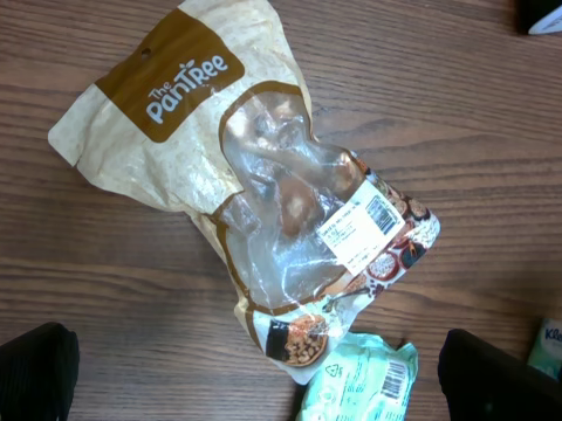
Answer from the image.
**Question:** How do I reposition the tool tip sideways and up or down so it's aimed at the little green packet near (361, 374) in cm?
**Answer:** right by 7.3 and down by 14.1

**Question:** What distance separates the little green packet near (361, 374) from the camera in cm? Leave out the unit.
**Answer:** 25.7

